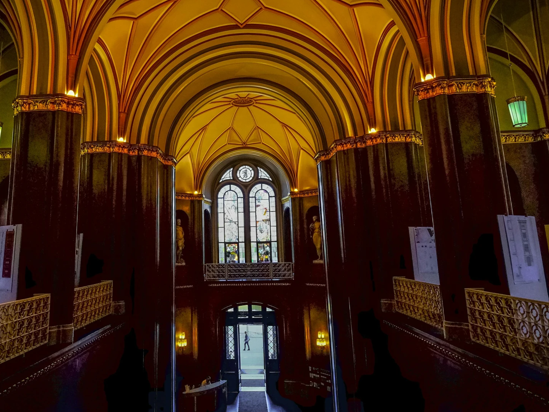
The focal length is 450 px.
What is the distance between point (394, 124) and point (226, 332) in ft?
44.7

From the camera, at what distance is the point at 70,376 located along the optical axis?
663cm

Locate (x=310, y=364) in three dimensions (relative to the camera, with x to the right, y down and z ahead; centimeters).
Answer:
(137, 649, 1927)

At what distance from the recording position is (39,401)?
17.8 feet

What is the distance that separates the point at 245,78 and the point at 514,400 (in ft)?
40.3

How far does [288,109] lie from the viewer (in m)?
19.4

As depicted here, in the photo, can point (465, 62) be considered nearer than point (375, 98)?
Yes

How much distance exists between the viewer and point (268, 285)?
19.9 meters

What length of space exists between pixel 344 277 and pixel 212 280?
8.41 metres

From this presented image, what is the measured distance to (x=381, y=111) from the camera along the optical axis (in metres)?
11.7

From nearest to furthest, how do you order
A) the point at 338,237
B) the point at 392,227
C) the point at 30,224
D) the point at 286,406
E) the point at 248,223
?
the point at 30,224 → the point at 392,227 → the point at 338,237 → the point at 286,406 → the point at 248,223

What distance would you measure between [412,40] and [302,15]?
4370 millimetres

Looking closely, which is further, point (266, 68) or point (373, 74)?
point (266, 68)

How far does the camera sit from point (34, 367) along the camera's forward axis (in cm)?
536

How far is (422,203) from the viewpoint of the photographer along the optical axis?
37.2ft

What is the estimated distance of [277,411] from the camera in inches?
705

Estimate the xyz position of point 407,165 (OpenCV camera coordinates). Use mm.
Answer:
(3200, -1028, 11371)

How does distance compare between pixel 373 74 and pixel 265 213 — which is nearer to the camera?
pixel 373 74

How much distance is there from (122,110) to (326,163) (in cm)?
647

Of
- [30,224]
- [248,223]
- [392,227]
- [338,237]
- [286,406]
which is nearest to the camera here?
[30,224]

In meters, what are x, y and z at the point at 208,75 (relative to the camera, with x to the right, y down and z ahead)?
(-2.18, -4.29, 14.20)

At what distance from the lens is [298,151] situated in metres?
22.2

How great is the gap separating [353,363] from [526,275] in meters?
6.60
